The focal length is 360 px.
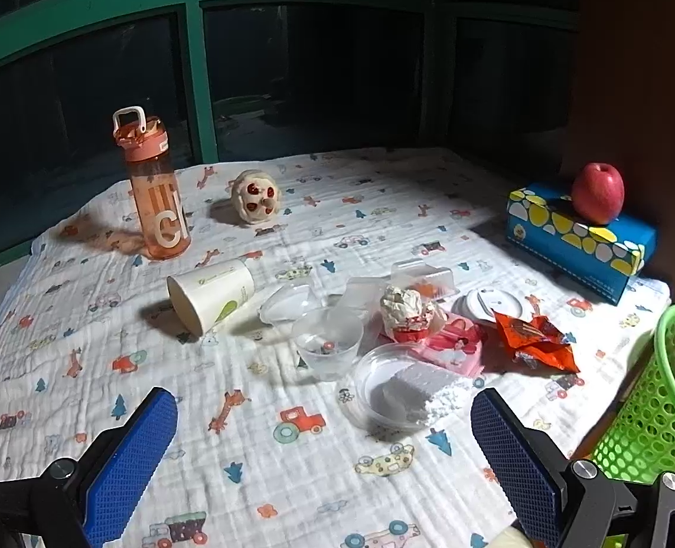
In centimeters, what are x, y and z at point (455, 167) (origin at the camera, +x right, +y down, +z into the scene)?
(29.1, -26.3, 84.0)

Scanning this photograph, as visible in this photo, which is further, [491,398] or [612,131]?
[612,131]

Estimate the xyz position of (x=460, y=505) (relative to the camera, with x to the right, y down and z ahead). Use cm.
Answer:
(9.3, 17.1, 22.0)

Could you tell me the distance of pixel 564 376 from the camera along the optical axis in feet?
1.030

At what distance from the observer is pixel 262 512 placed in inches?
8.81

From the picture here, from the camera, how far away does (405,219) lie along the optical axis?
0.602 meters

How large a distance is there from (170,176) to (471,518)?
53.8cm

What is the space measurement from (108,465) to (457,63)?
41.72 inches

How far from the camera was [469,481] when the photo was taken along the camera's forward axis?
0.775ft

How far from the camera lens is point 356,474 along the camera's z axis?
25.2cm

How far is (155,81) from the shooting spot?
1.895 ft

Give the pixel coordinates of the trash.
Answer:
(398, 320)

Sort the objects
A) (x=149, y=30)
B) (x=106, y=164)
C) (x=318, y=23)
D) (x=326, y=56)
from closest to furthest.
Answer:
(x=149, y=30), (x=106, y=164), (x=318, y=23), (x=326, y=56)

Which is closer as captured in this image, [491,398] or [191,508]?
[491,398]

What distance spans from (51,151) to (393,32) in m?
0.818

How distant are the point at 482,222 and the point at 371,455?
46.4 centimetres

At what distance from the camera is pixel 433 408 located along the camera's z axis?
256 millimetres

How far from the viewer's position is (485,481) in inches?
9.24
